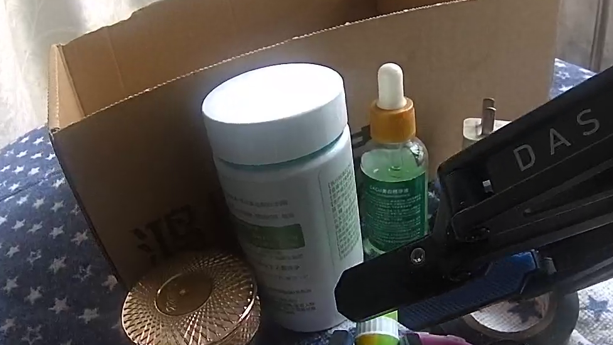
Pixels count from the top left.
Estimate the distance that separates the white pill bottle seen at x=278, y=132 and the cardboard box seen at x=470, y=33.
Just about 146 millimeters.
Quick one: depth of the cardboard box seen at x=470, y=33?
The depth is 235 millimeters.
How wide is the white pill bottle seen at x=278, y=132, so I know how far to open the claw?
Just about 47 millimeters.
